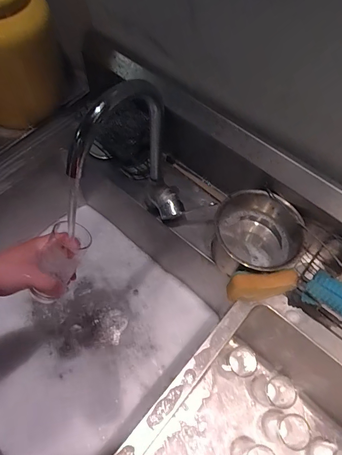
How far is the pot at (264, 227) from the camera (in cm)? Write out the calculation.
Opposite edges: (211, 240), (304, 240)
True size ~ 16.6 cm
Apparent size = 304 - 211 = 93 px
Focal length ~ 340 px
Depth = focal length * true size / apparent size = 340 * 16.6 / 93 = 60.7 cm
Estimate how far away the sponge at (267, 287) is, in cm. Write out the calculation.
Opposite edges: (226, 288), (297, 284)
True size ~ 12.0 cm
Apparent size = sqrt((297 - 226)**2 + (288 - 284)**2) = 71 px
Depth = focal length * true size / apparent size = 340 * 12.0 / 71 = 57.5 cm
